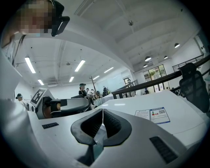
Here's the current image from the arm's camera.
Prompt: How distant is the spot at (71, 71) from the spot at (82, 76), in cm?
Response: 147 cm

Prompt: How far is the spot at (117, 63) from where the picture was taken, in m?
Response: 4.82 m

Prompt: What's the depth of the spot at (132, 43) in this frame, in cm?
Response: 251 cm

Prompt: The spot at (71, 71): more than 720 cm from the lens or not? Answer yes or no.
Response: No

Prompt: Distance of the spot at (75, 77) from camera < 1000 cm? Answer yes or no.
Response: Yes

